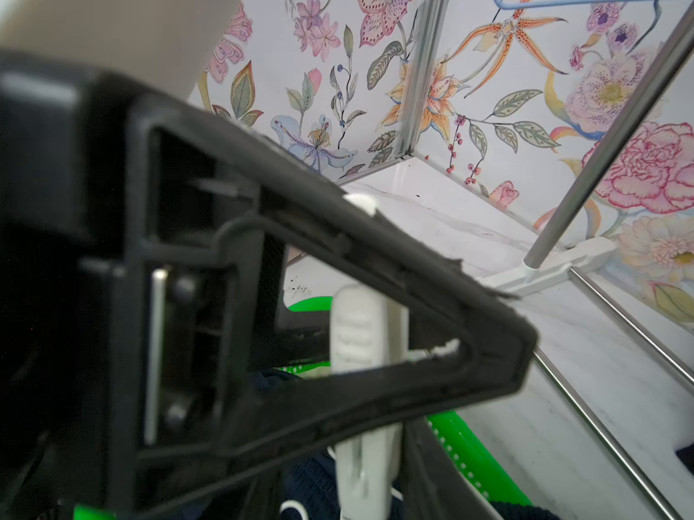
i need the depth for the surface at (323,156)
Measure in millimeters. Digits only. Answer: 671
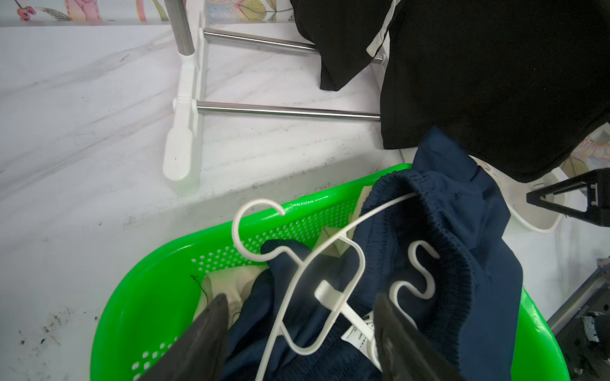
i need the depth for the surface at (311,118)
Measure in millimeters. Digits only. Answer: 393
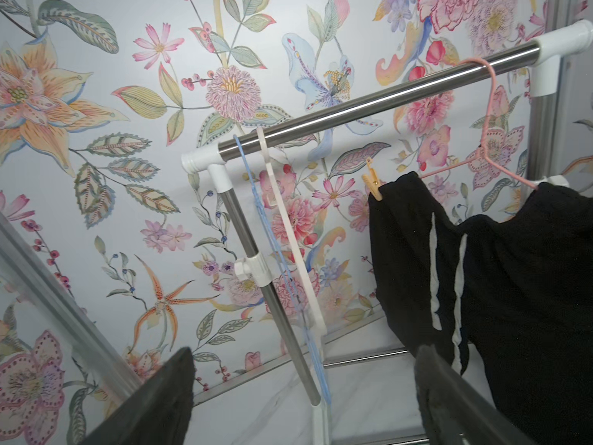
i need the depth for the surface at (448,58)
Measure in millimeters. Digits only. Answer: 553
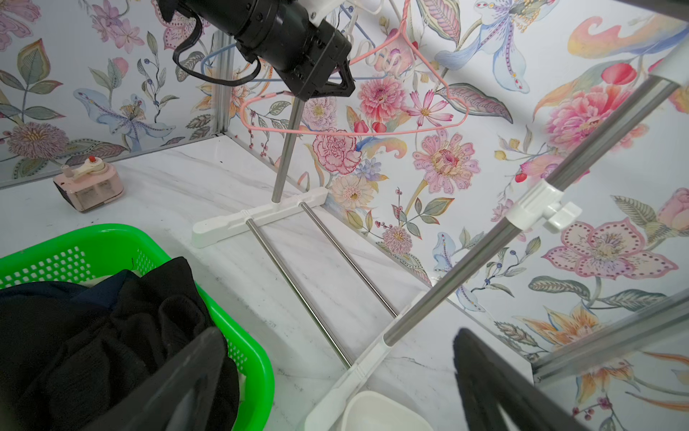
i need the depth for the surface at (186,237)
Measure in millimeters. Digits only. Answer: 517
